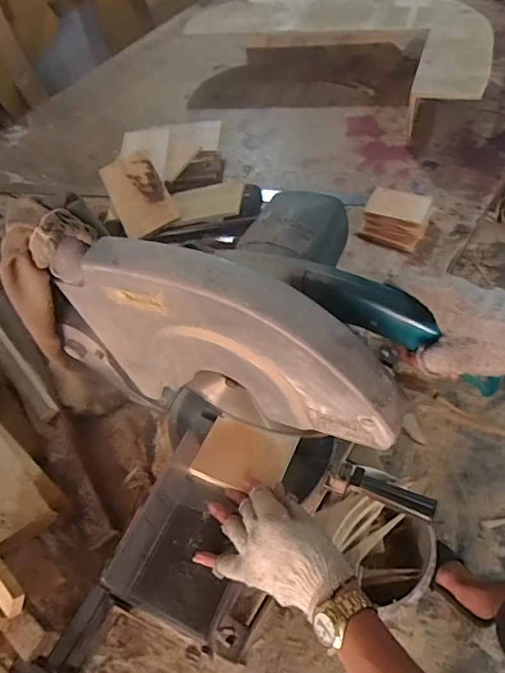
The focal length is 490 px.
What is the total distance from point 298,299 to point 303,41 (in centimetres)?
113.5

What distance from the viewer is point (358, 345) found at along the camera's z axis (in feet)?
1.364

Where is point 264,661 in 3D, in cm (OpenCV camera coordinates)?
(2.8, 77.2, 117.4)

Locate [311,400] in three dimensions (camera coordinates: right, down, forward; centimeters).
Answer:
(5.4, 5.8, 44.9)

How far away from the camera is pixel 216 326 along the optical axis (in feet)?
1.398

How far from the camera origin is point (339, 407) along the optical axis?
43.7 cm

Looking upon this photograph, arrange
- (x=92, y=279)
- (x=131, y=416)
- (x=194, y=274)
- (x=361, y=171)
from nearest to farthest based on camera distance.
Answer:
(x=194, y=274) → (x=92, y=279) → (x=131, y=416) → (x=361, y=171)

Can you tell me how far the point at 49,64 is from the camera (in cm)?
182.1

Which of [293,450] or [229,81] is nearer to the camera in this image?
[293,450]

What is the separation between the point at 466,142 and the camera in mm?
996

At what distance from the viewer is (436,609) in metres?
1.196

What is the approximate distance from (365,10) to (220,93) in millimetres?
384

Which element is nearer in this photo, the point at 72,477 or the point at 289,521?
the point at 289,521

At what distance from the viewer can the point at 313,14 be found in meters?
1.159

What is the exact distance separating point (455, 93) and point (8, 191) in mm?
920

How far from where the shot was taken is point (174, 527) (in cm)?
57.8

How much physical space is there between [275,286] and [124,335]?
198 millimetres

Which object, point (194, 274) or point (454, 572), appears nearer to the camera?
point (194, 274)

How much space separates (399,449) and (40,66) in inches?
70.79

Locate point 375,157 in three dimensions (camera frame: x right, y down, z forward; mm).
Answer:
(252, -366, 1011)

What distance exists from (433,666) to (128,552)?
958mm

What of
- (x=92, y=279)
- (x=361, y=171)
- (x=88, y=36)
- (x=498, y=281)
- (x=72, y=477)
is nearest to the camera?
(x=92, y=279)

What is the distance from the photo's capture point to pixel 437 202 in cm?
90.4
